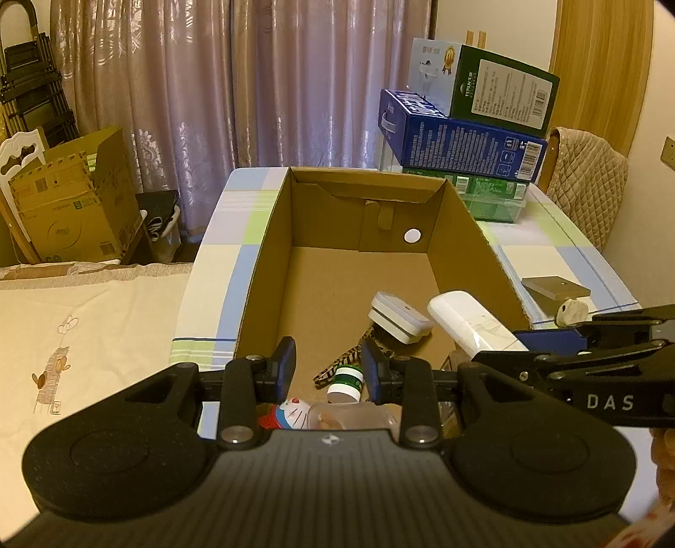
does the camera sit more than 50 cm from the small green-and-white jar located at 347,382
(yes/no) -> no
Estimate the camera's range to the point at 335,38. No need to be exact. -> Estimated at 110 cm.
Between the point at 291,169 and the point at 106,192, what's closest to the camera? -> The point at 291,169 sits closer.
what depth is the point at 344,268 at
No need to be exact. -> Its depth is about 43 cm.
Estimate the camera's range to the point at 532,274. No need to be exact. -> 45 cm.
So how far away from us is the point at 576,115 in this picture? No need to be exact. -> 59 cm.
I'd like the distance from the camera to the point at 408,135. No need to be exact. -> 44 cm, roughly.
